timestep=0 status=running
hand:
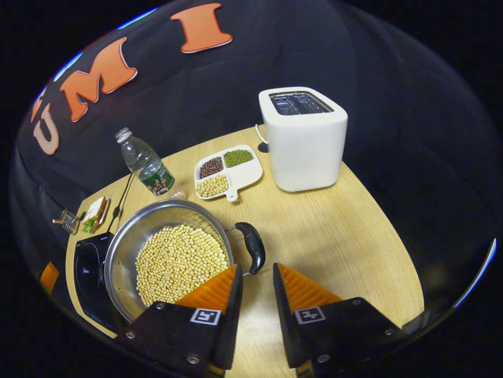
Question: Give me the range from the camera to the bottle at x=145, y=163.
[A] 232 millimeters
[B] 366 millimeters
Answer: A

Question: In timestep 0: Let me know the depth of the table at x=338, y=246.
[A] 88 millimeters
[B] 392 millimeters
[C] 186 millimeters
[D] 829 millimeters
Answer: C

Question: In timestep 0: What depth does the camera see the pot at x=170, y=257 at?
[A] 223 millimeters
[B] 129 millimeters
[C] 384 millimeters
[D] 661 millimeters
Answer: A

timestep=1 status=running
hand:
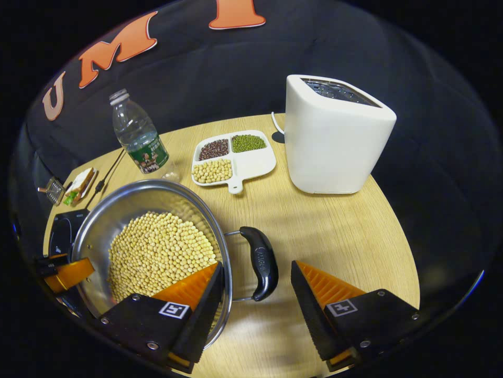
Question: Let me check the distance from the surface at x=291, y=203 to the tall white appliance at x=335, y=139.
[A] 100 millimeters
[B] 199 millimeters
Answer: A

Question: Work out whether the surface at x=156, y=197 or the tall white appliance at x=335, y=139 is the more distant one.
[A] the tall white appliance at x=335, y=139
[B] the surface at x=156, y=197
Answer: B

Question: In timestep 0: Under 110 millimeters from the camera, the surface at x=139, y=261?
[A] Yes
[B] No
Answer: B

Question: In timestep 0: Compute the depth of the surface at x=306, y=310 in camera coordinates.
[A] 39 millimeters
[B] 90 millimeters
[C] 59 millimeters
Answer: C

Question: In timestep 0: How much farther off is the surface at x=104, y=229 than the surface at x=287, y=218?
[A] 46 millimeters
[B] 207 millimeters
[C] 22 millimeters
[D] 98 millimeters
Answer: D

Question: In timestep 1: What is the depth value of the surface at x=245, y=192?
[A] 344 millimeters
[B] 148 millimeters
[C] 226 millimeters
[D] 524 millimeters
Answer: C

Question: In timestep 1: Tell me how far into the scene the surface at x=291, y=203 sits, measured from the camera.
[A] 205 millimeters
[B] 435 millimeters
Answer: A

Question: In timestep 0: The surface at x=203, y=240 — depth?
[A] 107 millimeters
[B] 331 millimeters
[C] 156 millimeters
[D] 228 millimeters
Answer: D

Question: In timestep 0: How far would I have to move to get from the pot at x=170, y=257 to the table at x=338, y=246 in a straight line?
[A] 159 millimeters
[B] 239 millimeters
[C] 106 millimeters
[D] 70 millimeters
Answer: B

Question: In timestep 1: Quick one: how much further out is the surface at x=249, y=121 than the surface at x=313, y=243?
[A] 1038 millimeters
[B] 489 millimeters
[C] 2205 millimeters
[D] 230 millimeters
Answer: D

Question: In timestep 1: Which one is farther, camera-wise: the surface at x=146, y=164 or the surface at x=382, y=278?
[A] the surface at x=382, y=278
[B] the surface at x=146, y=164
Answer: B

